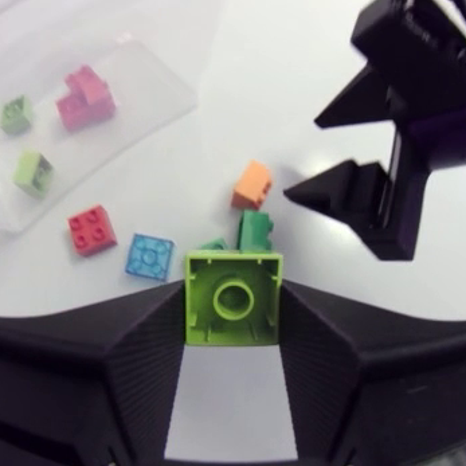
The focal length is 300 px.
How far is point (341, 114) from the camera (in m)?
0.224
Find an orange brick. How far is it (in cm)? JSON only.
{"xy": [251, 188], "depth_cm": 23.3}
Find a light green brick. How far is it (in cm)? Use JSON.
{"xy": [231, 277], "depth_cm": 9.8}
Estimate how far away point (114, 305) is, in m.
0.067
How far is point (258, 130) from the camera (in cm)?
28.8
